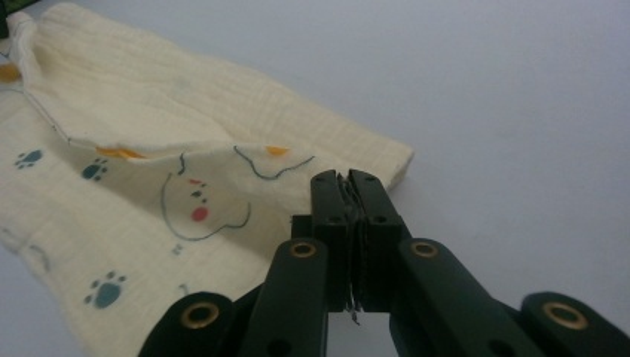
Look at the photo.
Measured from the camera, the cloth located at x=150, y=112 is 0.194 m away.
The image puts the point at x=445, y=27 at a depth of 0.248 m.
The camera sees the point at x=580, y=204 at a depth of 0.159 m.
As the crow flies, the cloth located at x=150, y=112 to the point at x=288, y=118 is 0.089 m.
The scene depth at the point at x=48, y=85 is 0.212 m.
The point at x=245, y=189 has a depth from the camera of 0.143 m.
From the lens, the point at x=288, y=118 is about 0.172 m away.
